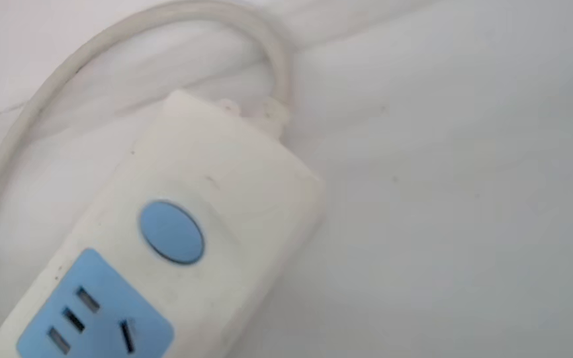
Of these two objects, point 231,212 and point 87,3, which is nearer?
point 231,212

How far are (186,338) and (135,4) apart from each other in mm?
128

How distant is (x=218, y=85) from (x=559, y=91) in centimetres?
9.8

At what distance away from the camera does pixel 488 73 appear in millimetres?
158

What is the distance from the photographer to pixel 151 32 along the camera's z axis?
168mm

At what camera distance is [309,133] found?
0.154 metres

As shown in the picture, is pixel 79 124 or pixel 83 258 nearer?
pixel 83 258

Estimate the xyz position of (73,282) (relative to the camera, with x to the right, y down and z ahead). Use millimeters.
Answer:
(-55, 26, 108)

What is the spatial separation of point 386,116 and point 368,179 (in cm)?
2.0

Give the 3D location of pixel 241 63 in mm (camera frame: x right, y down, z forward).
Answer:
(-17, -39, 162)

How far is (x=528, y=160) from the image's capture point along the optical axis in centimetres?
15.0

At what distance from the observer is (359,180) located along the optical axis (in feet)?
0.490

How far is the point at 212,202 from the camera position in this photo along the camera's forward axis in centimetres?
11.4

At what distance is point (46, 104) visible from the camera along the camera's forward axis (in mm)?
161

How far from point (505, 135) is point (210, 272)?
94 millimetres

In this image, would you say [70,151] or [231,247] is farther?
[70,151]

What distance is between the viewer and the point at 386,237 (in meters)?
0.144
